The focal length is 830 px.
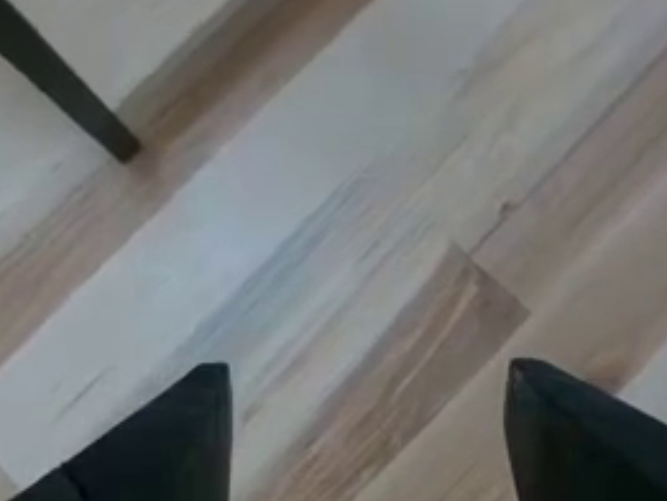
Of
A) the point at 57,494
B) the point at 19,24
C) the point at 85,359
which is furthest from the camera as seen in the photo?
the point at 85,359

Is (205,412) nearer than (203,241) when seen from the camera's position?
Yes

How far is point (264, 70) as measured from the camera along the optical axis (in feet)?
1.088

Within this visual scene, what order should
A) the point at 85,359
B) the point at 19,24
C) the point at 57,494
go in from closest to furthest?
1. the point at 57,494
2. the point at 19,24
3. the point at 85,359

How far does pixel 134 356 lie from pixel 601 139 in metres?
0.201

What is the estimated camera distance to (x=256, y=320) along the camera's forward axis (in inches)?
12.54

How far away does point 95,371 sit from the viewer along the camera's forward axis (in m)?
0.315

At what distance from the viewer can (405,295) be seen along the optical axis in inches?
12.65

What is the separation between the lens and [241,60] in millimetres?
332

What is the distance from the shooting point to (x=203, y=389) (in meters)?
0.095

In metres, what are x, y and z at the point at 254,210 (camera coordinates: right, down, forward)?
(-0.032, -0.015, 0.324)

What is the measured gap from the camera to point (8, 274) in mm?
318

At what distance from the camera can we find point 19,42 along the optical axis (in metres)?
0.214

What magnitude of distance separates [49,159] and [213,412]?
0.859 feet

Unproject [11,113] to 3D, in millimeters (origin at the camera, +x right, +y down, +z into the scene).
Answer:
(-130, -55, 326)

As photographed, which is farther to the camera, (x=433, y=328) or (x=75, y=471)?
(x=433, y=328)

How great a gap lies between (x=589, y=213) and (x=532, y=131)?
0.039m

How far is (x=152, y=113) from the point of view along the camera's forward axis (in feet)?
1.077

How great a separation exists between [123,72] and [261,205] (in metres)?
0.075

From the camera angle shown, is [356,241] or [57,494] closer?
[57,494]

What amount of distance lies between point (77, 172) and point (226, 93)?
2.63 inches

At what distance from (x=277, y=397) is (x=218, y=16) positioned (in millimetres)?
142

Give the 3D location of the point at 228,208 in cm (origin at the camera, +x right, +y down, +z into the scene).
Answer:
(-4.2, -1.6, 32.4)
